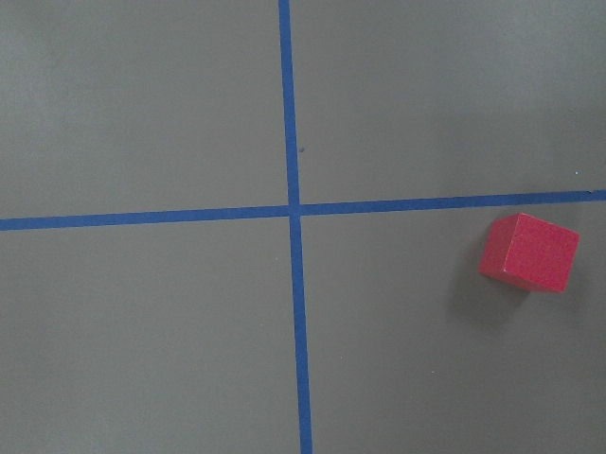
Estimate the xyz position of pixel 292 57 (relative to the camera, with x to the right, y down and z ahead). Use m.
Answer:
(-0.010, -0.158, 0.404)

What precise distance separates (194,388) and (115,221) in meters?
0.161

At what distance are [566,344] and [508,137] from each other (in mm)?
189

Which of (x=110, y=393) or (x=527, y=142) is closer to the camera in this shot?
(x=110, y=393)

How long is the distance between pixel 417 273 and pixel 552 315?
0.405 feet

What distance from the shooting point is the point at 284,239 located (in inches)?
15.24

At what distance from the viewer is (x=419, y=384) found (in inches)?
14.84

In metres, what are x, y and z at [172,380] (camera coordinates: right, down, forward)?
(-0.111, 0.130, 0.375)

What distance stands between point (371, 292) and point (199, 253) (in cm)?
15.5

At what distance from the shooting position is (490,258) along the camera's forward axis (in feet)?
1.211

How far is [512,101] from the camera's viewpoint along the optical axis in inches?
15.80

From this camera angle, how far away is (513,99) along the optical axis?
0.401 meters

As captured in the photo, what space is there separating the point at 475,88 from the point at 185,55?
10.55 inches

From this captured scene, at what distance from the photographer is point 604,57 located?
0.406m

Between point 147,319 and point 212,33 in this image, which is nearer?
point 147,319

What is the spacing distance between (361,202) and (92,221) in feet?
0.782

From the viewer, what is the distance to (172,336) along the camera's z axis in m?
0.379

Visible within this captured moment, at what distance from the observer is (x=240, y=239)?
1.270 ft

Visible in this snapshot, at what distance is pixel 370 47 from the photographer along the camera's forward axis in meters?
0.405

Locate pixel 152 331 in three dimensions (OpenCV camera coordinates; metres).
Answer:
(-0.129, 0.089, 0.379)

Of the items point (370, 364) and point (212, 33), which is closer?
point (370, 364)
